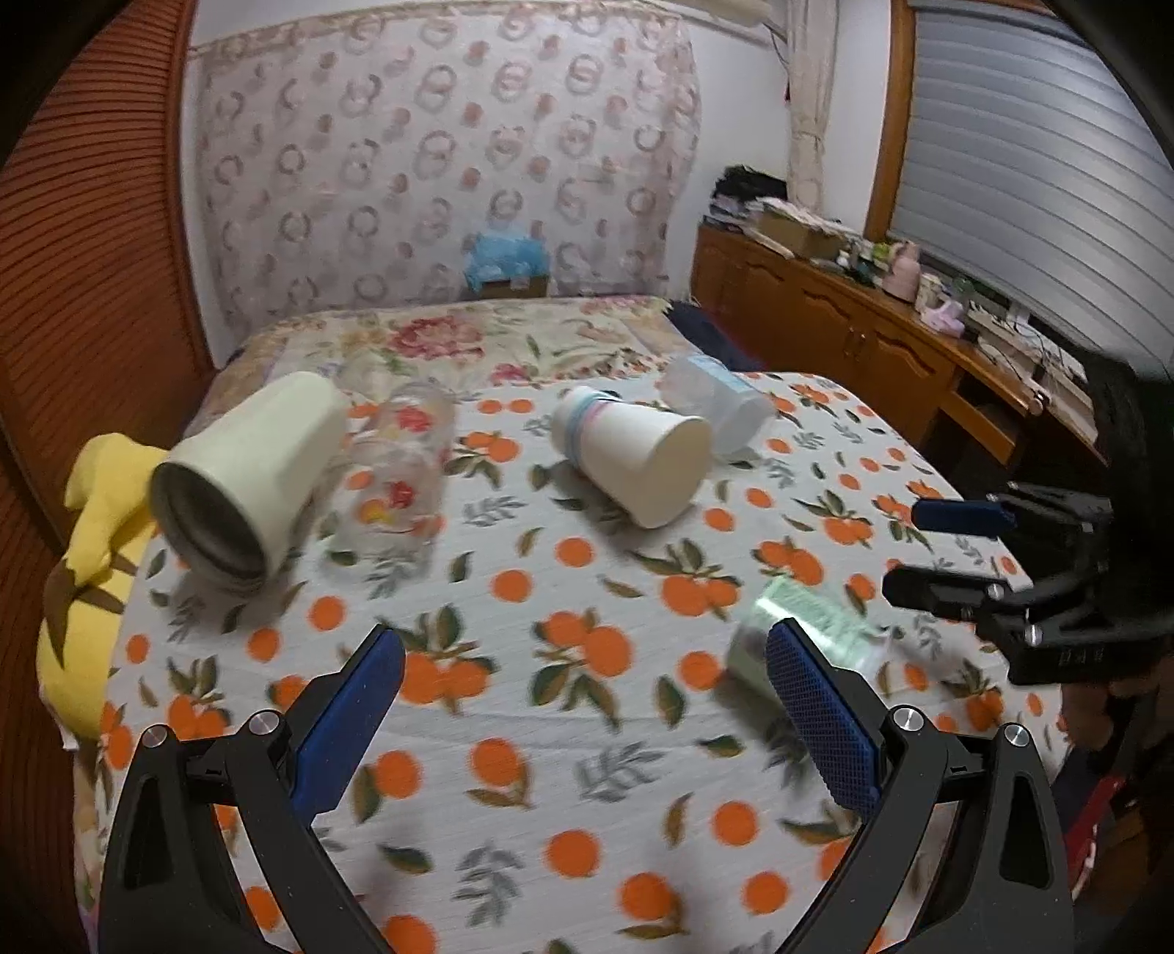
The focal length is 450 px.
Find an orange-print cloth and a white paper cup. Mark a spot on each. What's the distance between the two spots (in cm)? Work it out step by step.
Orange-print cloth: at (558, 602), depth ≈ 22.7 cm
White paper cup: at (639, 455), depth ≈ 23.3 cm
Difference in the image plane ≈ 8.7 cm
Depth difference = 23.3 - 22.7 = 0.6 cm
Distance = √(difference in the image plane² + depth difference²) = √(8.7² + 0.6²) = 8.7 cm
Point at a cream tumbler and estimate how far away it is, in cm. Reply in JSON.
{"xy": [249, 476], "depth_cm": 17.3}
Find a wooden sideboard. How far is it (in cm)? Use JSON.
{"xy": [880, 345], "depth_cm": 120.8}
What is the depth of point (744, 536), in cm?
27.4
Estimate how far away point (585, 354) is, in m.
1.08
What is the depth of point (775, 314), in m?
1.67
